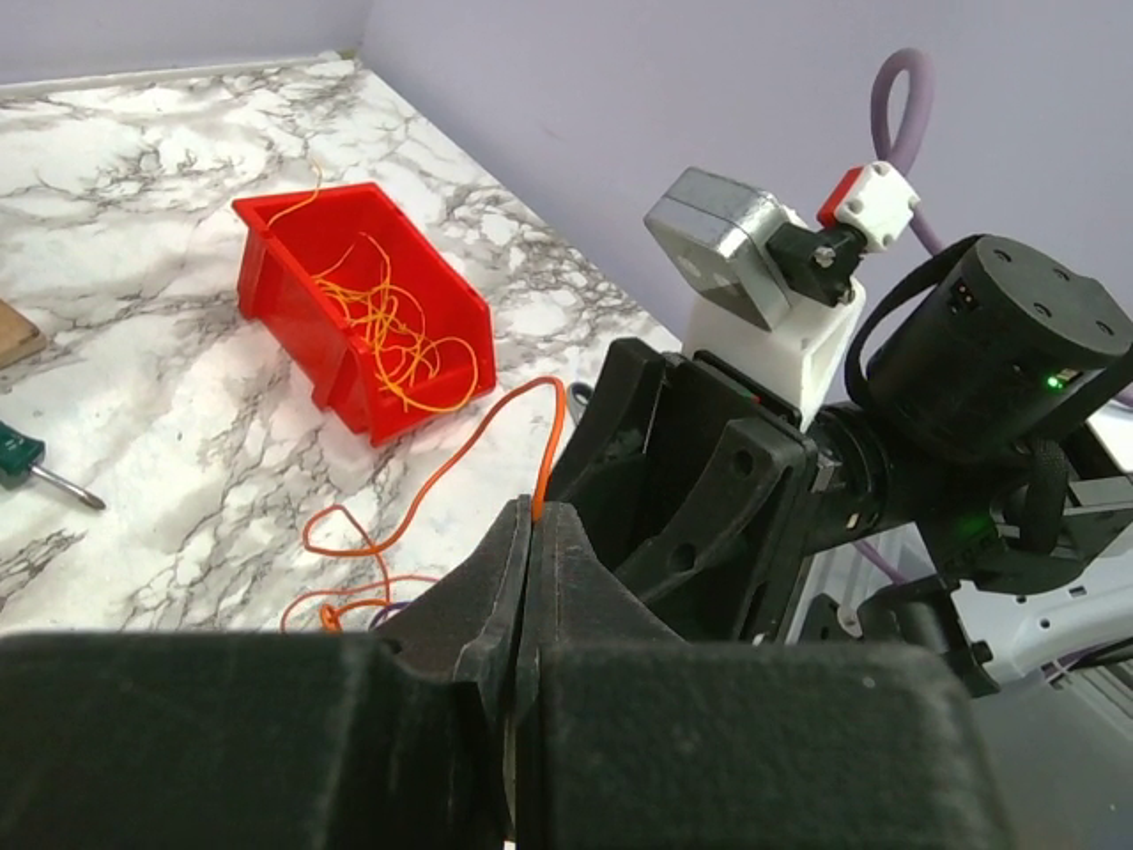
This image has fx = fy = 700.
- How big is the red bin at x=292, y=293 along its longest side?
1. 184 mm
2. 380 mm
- 1
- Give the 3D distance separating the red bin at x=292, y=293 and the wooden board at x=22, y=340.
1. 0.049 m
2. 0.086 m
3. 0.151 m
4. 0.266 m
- 3
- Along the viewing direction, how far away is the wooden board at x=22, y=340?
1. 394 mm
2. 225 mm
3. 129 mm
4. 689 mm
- 1
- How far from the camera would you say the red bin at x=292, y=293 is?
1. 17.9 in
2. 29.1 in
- 1
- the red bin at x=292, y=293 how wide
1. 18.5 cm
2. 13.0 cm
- 2
